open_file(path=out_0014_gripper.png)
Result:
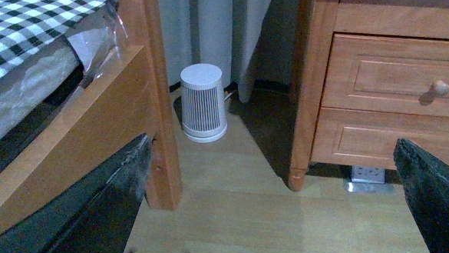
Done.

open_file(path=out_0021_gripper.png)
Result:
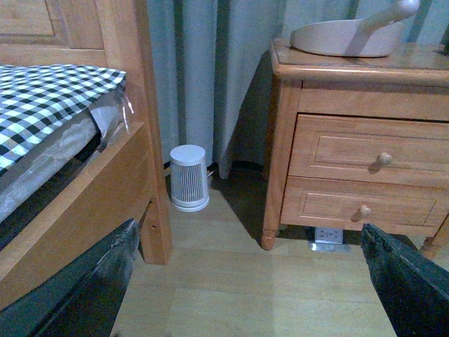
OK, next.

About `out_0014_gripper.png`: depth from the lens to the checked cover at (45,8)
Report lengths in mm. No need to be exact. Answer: Roughly 294 mm.
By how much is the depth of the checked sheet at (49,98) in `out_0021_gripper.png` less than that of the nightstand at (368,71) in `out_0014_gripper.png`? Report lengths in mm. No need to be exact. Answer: 170 mm.
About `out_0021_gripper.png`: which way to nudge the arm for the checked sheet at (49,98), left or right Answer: Left.
